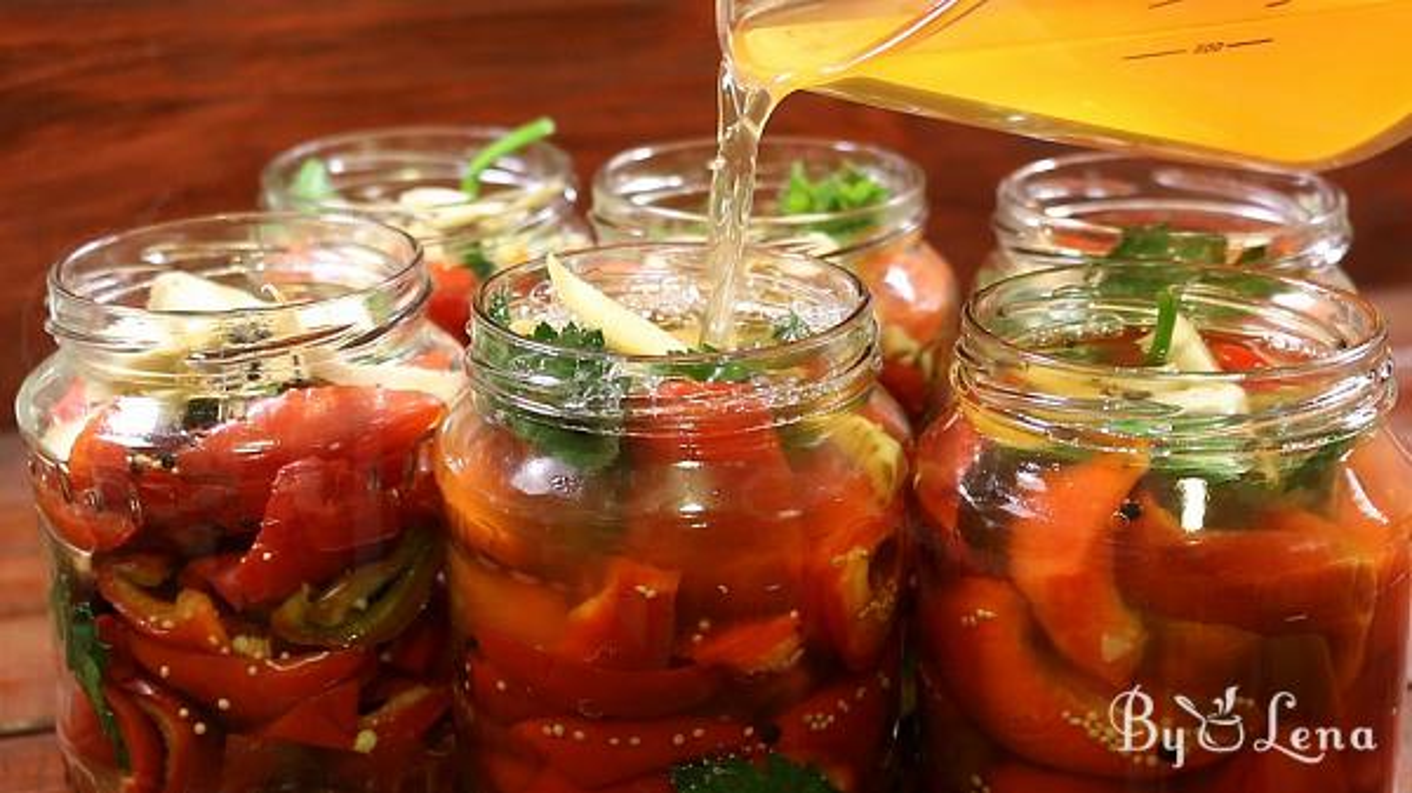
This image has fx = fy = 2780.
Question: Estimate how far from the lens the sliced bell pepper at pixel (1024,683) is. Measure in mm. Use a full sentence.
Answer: Measured from the camera, the sliced bell pepper at pixel (1024,683) is 523 millimeters away.

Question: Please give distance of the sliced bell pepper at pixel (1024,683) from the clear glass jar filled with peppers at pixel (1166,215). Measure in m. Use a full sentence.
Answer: distance from the sliced bell pepper at pixel (1024,683) to the clear glass jar filled with peppers at pixel (1166,215) is roughly 0.189 meters

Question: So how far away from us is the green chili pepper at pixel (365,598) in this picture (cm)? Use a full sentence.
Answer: The green chili pepper at pixel (365,598) is at a depth of 56.2 centimeters.

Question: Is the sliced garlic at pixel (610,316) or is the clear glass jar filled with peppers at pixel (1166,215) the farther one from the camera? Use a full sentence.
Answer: Comparing how far the sliced garlic at pixel (610,316) and the clear glass jar filled with peppers at pixel (1166,215) are from the camera, the farther is the clear glass jar filled with peppers.

